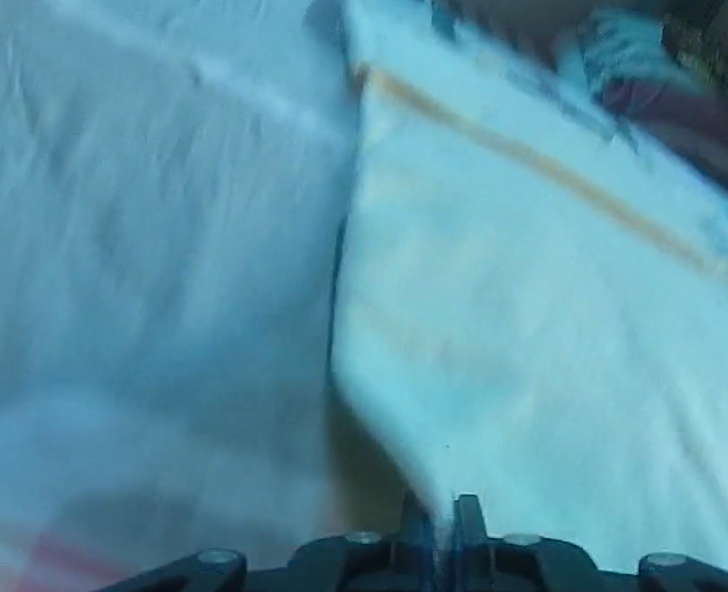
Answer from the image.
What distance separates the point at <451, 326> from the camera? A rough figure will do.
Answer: Approx. 27 centimeters
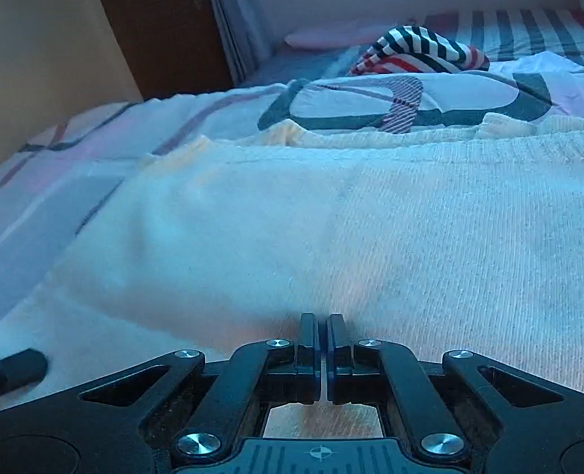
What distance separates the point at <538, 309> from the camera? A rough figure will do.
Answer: Approx. 14 centimeters
